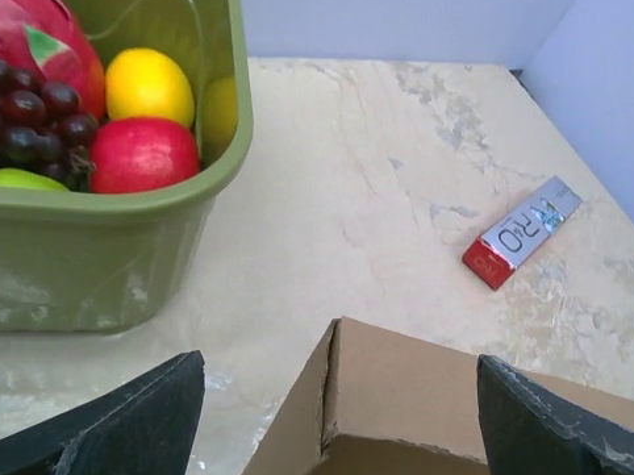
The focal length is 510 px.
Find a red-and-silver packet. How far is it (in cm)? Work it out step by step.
Location: (525, 233)
Edge pixels: (507, 215), (537, 246)
Size in the image = √((537 - 507)² + (246 - 215)²) = 43 px
True size ≈ 4.4 cm
Depth = focal length × true size / size in the image = 510 × 4.4 / 43 = 52.2 cm
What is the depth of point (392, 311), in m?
0.459
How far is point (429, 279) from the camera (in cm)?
49.8
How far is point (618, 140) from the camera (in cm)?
75.4
